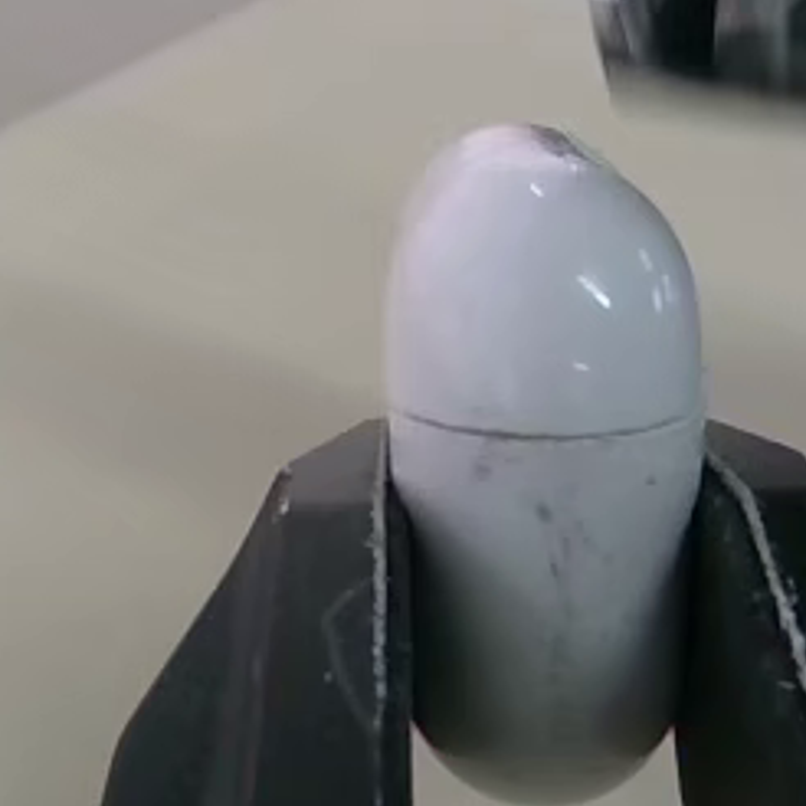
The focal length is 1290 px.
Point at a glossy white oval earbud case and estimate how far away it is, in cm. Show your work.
Pixel: (542, 453)
Endpoints: (391, 465), (699, 465)
Size in the image = 699 - 391 = 308 px
Real size ≈ 1.9 cm
Depth = focal length * real size / size in the image = 1290 * 1.9 / 308 = 8.0 cm
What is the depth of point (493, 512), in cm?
7.6
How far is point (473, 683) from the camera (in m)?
0.080
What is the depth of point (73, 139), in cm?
36.3
